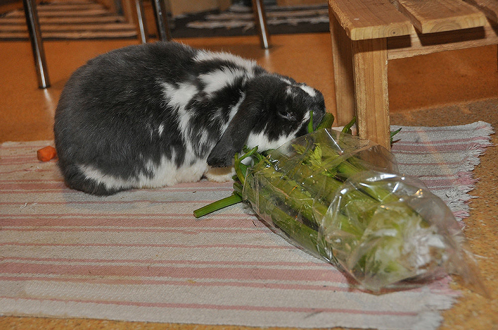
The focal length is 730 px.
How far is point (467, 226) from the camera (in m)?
0.882
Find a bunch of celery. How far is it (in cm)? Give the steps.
Position in the image: (352, 208)
Edges: (236, 155), (469, 270)
Size in the image = √((469 - 236)² + (270 - 155)²) = 260 px
Real size ≈ 29.6 cm
Depth = focal length × real size / size in the image = 730 × 29.6 / 260 = 83.1 cm
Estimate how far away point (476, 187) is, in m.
0.950
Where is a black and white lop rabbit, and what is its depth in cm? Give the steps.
Position in the image: (171, 116)
Edges: (56, 133), (320, 94)
Size in the image = √((320 - 56)² + (133 - 94)²) = 267 px
Real size ≈ 36.5 cm
Depth = focal length × real size / size in the image = 730 × 36.5 / 267 = 99.8 cm
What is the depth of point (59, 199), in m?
1.073
